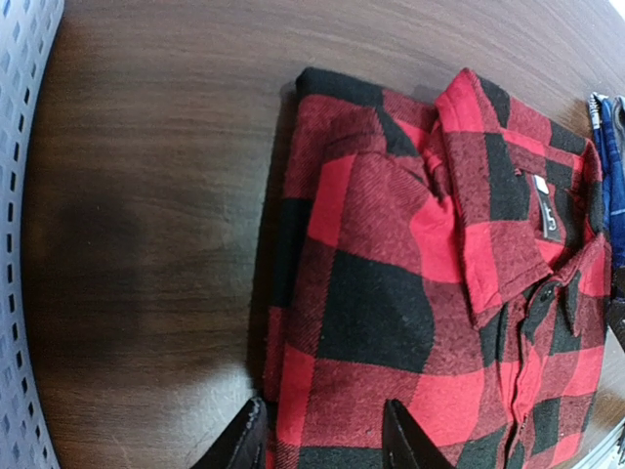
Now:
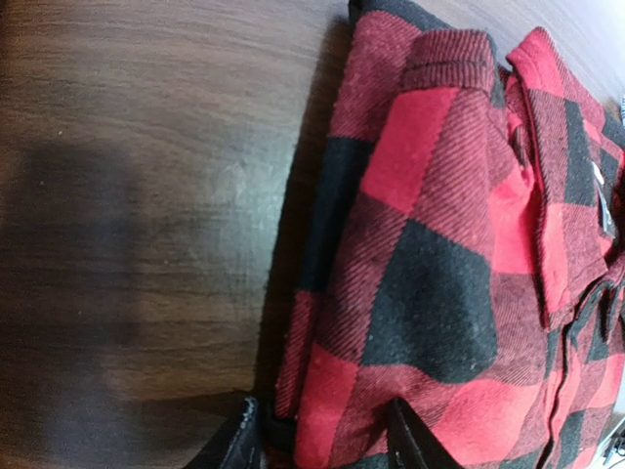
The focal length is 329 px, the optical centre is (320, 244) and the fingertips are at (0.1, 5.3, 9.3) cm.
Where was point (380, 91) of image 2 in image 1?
[316, 160]
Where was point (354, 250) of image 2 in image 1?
[307, 276]
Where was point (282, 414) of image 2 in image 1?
[268, 398]
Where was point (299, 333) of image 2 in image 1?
[274, 336]
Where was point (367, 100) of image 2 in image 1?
[307, 168]
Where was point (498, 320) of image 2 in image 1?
[435, 315]
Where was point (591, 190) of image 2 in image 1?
[520, 206]
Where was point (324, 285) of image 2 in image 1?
[289, 302]
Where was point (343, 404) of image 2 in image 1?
[308, 387]
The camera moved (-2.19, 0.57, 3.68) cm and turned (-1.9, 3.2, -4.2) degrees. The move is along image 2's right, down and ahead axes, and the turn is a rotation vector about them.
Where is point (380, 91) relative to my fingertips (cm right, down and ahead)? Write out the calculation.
Match in image 1: (316, 160)
Lens distortion: significant, but it mostly cancels in the depth
With the camera's turn undone = (316, 160) rotated by (1.9, -3.2, 4.2) degrees = (304, 147)
Parallax in x = 304 - 380 = -76 px
Pixels from centre = 304 - 320 = -16 px
Depth = (focal length * move right - pixels from centre * move ahead) / parallax = (329 * (-2.19) - (-16) * 3.68) / (-76) = (-720.51 - (-58.88)) / (-76) = -661.63 / (-76) = 8.7 cm
Right of the camera: about 1.7 cm
Down from the camera: about -4.4 cm
Offset = (right, down, depth) - fingertips = (1.7, -4.4, 8.7) - (0.1, 5.3, 9.3) = (1.6, -9.7, -0.6) cm
Is that point where the fingertips would close? no
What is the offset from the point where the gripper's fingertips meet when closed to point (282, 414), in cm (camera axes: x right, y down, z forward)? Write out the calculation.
Match in image 1: (268, 398)
Lens distortion: too large to triangulate
Depth by eye: about 8.6 cm
Right of the camera: about -1.1 cm
Down from the camera: about 4.9 cm
Offset = (right, down, depth) - fingertips = (-1.1, 4.9, 8.6) - (0.1, 5.3, 9.3) = (-1.2, -0.4, -0.7) cm
Is that point where the fingertips would close? yes
